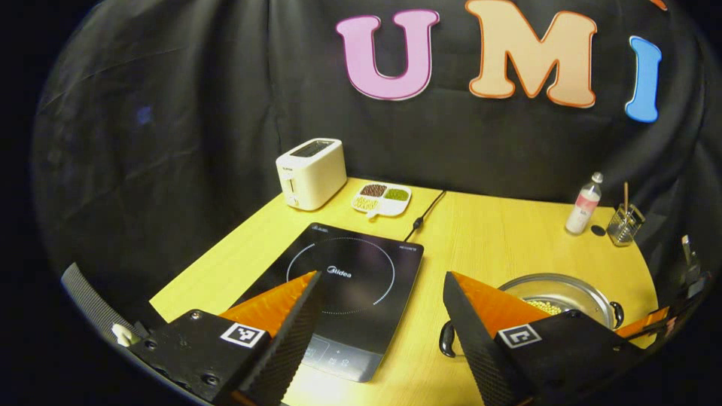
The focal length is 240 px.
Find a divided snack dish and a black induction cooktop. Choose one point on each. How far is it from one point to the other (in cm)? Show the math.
Divided snack dish: pixel (382, 199), depth ≈ 66.0 cm
Black induction cooktop: pixel (362, 259), depth ≈ 40.1 cm
Difference across the image ≈ 9.8 cm
Depth difference = 66.0 - 40.1 = 25.9 cm
Distance = sqrt(difference across the image^2 + depth difference^2) = sqrt(9.8^2 + 25.9^2) = 27.7 cm
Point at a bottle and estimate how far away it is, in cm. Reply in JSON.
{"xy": [584, 203], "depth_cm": 43.2}
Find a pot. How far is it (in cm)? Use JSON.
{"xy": [558, 289], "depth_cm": 26.5}
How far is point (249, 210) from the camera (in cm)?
76.2
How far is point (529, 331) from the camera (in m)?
0.06
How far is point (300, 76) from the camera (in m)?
0.68
